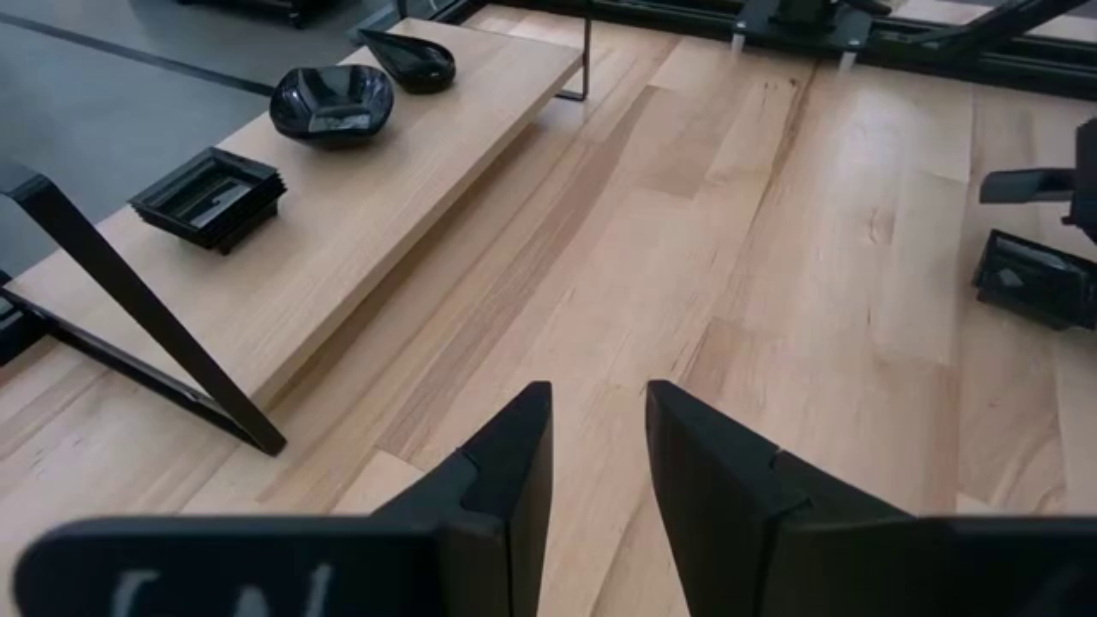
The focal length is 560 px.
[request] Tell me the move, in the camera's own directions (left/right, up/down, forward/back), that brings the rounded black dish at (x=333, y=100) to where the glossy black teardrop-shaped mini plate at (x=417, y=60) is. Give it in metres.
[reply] right by 0.050 / up by 0.048 / forward by 0.042
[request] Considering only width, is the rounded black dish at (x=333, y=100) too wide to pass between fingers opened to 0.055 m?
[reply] Yes
